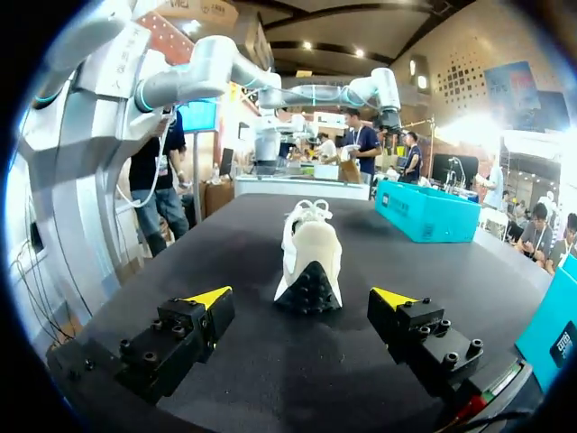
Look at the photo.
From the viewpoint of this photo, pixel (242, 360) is 16 cm away.
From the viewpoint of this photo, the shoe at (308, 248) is 21 cm away.
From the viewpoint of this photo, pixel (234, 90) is 410 cm away.
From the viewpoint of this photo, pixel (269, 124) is 166 cm away.
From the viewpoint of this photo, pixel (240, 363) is 15 cm away.
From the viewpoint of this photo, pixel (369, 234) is 53 cm away.
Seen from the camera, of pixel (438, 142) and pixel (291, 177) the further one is pixel (438, 142).
